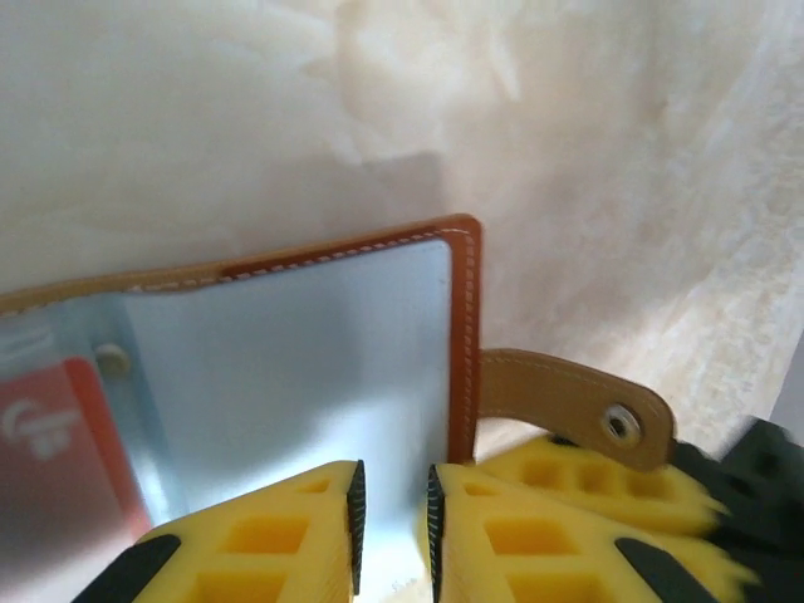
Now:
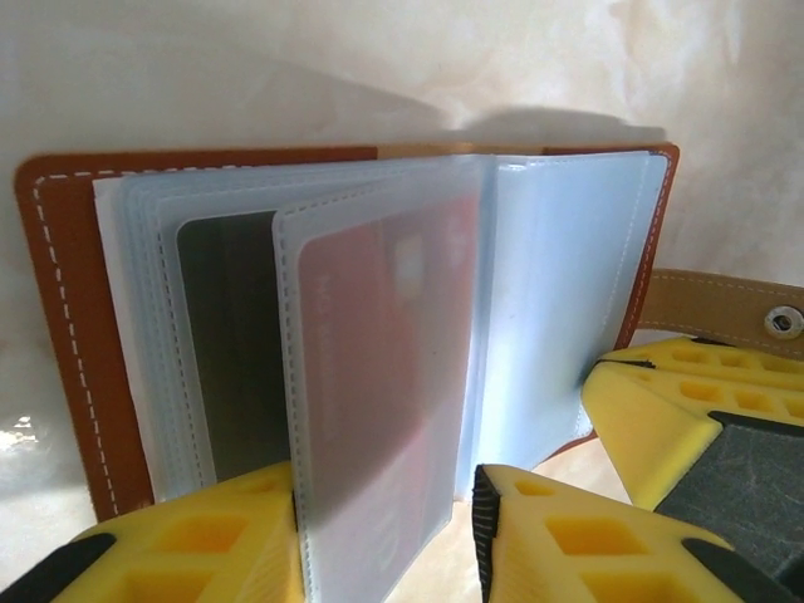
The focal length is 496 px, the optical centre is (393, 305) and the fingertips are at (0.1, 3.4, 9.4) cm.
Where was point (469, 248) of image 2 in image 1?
[87, 421]
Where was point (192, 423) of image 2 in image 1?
out of view
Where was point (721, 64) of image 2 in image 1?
[497, 104]
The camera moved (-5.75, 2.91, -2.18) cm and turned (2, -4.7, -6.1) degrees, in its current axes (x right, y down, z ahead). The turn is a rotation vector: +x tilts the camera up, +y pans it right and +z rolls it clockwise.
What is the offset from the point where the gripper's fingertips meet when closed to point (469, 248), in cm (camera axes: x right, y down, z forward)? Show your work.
Same point in image 1: (87, 421)
Lens distortion: small
Without the rotation = (87, 421) rotated by (-2, 4.7, 6.1) degrees = (128, 404)
Shift in x = 128 − 469 = -341 px
Pixels from centre = 128 − 393 = -265 px
Depth = (focal length × move right − pixels from centre × move ahead) / shift = (496 × (-5.75) − (-265) × (-2.18)) / (-341) = (-2852 − 577.7) / (-341) = -3429.7 / (-341) = 10.1 cm
Right of the camera = (x − centre x) × depth / focal length = (469 − 393) × 10.1 / 496 = 1.5 cm
Down from the camera = (y − centre y) × depth / focal length = (248 − 305) × 10.1 / 496 = -1.2 cm
From the fingertips = (right, down, depth) − fingertips = (1.5, -1.2, 10.1) − (0.1, 3.4, 9.4) = (1.4, -4.6, 0.7) cm
Between the fingers? no
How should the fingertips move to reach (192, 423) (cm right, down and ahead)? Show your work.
Same point in image 1: out of view, so can't triangulate
Estimated depth ≈ 8.4 cm
Right of the camera = (x − centre x) × depth / focal length = (192 − 393) × 8.4 / 496 = -3.4 cm
Down from the camera = (y − centre y) × depth / focal length = (423 − 305) × 8.4 / 496 = 2.0 cm
From the fingertips = (right, down, depth) − fingertips = (-3.4, 2.0, 8.4) − (0.1, 3.4, 9.4) = (-3.5, -1.4, -1.0) cm
Between the fingers? maybe
